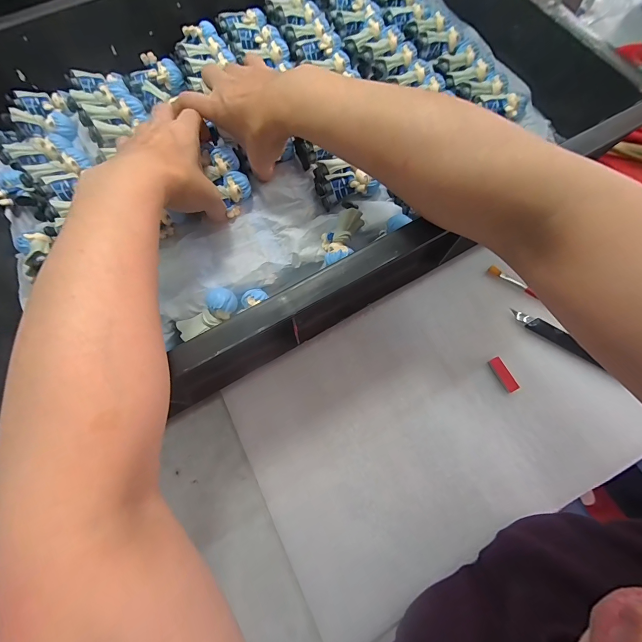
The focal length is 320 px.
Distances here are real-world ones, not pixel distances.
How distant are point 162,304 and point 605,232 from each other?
32.2 cm

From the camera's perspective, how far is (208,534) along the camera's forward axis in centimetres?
29.0

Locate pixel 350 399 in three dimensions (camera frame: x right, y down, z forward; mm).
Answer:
(31, 81, 327)

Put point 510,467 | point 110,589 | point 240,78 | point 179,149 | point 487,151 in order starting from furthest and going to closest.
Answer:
point 510,467 > point 240,78 > point 179,149 > point 487,151 > point 110,589

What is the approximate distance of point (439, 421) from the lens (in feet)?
1.058

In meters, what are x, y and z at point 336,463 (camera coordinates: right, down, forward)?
(0.016, 0.138, 0.309)

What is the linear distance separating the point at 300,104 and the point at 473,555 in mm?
397

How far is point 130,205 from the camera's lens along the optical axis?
0.638ft

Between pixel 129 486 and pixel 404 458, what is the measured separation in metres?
0.247

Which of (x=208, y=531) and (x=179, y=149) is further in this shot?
(x=208, y=531)

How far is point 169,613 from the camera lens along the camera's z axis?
0.121 m

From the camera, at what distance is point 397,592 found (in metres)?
0.275

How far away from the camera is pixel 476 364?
13.34 inches

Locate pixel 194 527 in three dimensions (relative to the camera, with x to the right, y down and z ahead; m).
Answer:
(-0.116, 0.189, 0.291)

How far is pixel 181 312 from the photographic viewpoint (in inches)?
11.35

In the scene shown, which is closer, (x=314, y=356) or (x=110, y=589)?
(x=110, y=589)

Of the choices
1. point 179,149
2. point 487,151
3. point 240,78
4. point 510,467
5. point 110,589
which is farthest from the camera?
point 510,467

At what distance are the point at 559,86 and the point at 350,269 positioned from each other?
335 millimetres

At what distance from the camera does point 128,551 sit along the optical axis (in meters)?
0.127

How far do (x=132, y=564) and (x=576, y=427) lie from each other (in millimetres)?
373

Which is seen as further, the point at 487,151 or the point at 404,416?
the point at 404,416

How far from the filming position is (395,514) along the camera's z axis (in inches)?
11.60

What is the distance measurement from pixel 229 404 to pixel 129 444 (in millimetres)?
177
